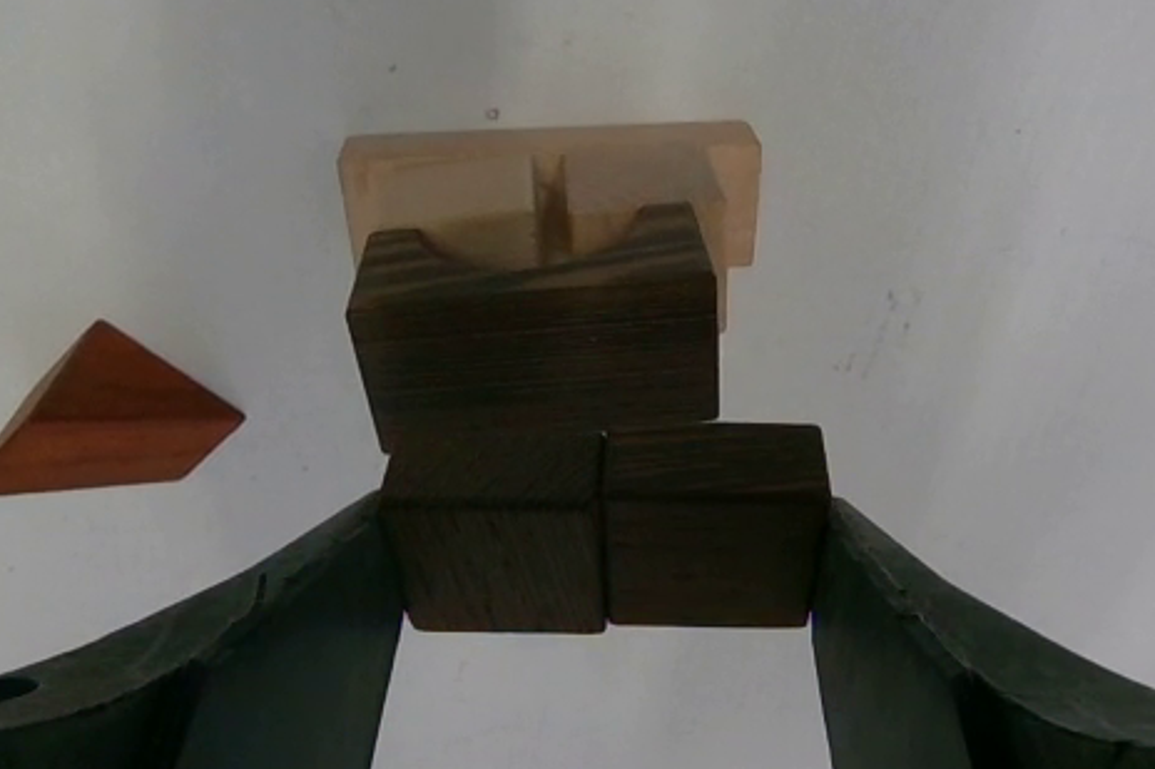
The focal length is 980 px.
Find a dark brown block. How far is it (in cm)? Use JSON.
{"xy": [718, 503], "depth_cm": 12.9}
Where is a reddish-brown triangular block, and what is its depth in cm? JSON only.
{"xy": [115, 416], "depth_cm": 21.7}
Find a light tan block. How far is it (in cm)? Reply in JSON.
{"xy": [476, 205], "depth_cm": 18.2}
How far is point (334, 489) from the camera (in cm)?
26.7
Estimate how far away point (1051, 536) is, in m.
0.308
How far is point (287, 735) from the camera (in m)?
0.098
